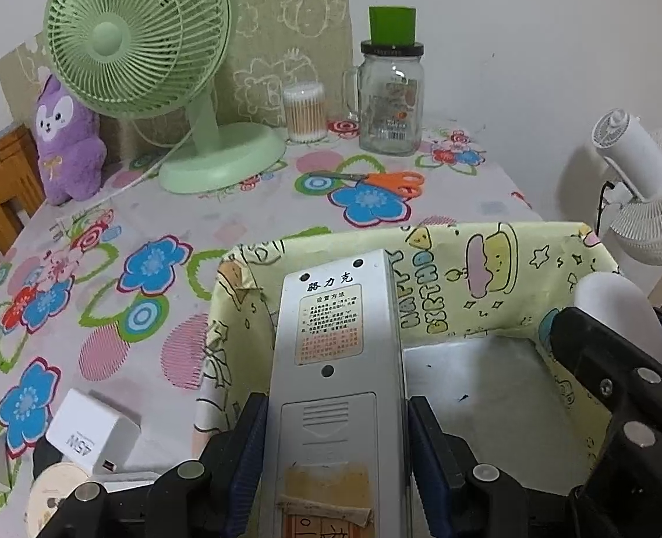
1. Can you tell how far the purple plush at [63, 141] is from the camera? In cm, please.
38.3 cm.
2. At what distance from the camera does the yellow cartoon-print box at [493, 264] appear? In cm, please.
17.1 cm.
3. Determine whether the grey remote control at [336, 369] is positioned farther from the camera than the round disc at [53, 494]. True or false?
False.
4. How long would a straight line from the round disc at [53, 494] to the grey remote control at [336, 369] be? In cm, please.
21.6 cm.
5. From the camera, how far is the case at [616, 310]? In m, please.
0.095 m.
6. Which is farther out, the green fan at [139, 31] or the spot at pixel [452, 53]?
The spot at pixel [452, 53].
